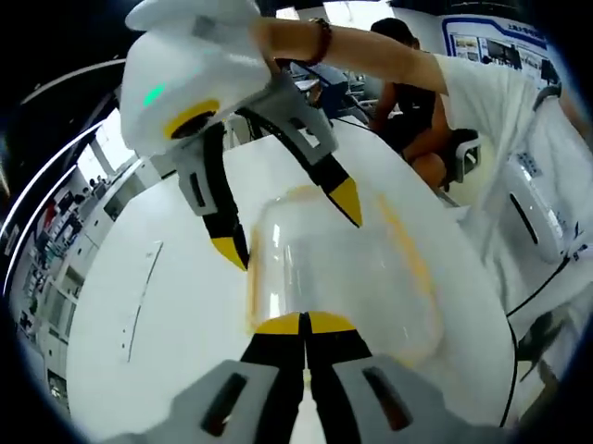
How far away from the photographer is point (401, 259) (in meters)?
0.204

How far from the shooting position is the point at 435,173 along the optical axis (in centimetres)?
60.5

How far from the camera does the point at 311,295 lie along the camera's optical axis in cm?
20.5

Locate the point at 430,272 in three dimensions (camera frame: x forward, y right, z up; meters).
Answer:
(0.180, 0.145, -0.058)

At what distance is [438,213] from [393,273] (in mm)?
122

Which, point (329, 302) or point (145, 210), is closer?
point (329, 302)

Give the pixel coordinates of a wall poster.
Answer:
[486, 37]

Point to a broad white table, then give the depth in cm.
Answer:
(157,306), 23.9 cm

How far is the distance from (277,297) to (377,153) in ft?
1.124

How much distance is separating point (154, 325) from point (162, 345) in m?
0.046

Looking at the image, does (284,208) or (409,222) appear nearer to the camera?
(409,222)

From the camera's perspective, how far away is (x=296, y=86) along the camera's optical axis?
9.8 centimetres

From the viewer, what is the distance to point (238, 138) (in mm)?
2223

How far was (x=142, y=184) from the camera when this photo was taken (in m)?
1.898

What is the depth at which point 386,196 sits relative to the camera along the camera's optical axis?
281 mm

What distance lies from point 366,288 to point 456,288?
0.107m

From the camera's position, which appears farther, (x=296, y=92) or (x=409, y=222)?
(x=409, y=222)

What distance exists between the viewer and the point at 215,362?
166 millimetres

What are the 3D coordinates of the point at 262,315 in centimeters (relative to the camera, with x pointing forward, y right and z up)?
(20.1, -4.4, -10.8)
